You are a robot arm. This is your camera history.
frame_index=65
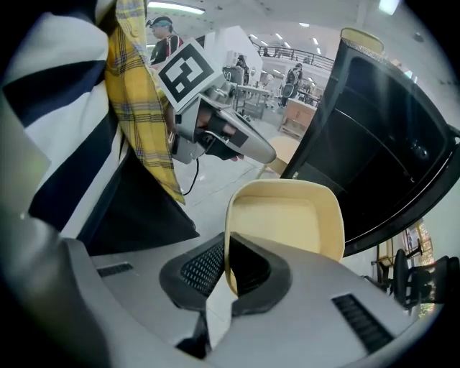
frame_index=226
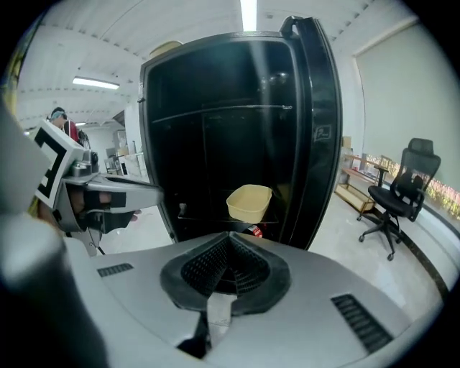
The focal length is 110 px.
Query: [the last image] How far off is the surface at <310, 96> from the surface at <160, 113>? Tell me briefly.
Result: It's about 29.1 centimeters.
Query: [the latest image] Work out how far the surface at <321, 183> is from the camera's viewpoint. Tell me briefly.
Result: Somewhere near 13.4 centimeters.
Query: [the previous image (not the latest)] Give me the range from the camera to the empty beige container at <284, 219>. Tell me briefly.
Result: The empty beige container at <284, 219> sits about 14.9 centimeters away.
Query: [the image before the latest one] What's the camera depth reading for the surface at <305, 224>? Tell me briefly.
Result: I'd estimate 14.9 centimeters.
